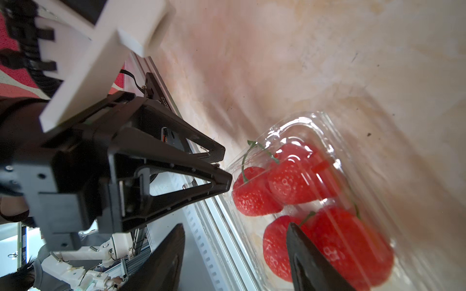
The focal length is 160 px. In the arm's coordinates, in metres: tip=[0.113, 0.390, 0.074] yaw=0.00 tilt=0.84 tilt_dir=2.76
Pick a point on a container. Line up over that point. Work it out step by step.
Container: at (311, 179)
Where the gripper would land: (271, 208)
Error right in the picture ≈ 0.024 m
Error up in the picture ≈ 0.027 m
Picture right, in the arm's axes = (cos(yaw), sin(yaw)) = (cos(0.00), sin(0.00)) = (1.000, 0.000)
Picture up, in the arm's axes = (-sin(yaw), cos(yaw)) = (0.000, 1.000)
Move = error right × picture right + error up × picture up = 0.024 × (1.000, 0.000) + 0.027 × (0.000, 1.000) = (0.024, 0.027) m
Goal = tip + move = (0.113, 0.390) + (0.024, 0.027) = (0.137, 0.417) m
Distance to move = √(0.024² + 0.027²) = 0.036 m
Lined up to begin with (within 0.02 m)? 0.036 ≥ 0.02, so no
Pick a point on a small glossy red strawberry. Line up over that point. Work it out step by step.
Small glossy red strawberry: at (274, 243)
Where the gripper would land: (271, 208)
Error right in the picture ≈ 0.008 m
Error up in the picture ≈ -0.017 m
Picture right, in the arm's axes = (cos(yaw), sin(yaw)) = (cos(0.00), sin(0.00)) = (1.000, 0.000)
Picture up, in the arm's axes = (-sin(yaw), cos(yaw)) = (0.000, 1.000)
Move = error right × picture right + error up × picture up = 0.008 × (1.000, 0.000) + (-0.017) × (0.000, 1.000) = (0.008, -0.017) m
Goal = tip + move = (0.113, 0.390) + (0.008, -0.017) = (0.121, 0.373) m
Distance to move = √(0.008² + (-0.017)²) = 0.019 m
Lined up to begin with (within 0.02 m)? 0.019 < 0.02, so yes
